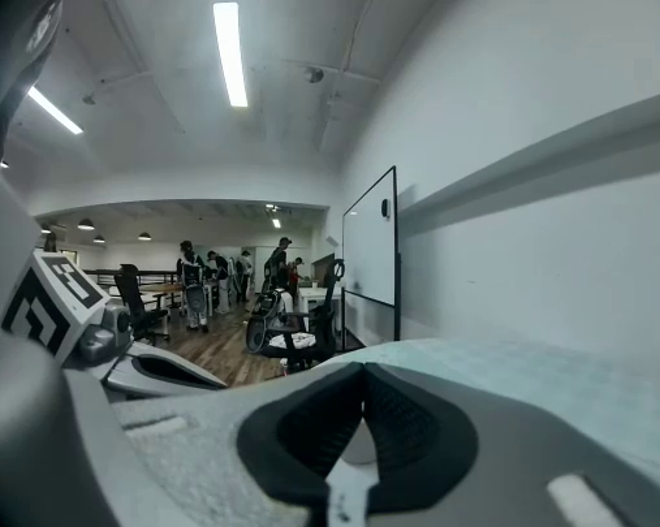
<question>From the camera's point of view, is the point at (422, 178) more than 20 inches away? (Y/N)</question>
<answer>Y</answer>
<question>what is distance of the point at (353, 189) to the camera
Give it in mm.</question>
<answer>2557 millimetres</answer>
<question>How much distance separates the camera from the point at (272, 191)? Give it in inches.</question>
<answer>121 inches</answer>
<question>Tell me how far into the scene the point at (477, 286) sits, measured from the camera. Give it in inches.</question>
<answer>33 inches</answer>
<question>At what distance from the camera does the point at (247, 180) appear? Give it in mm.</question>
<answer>3012 millimetres</answer>
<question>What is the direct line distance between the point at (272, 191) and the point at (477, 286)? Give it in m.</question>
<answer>3.07 metres</answer>
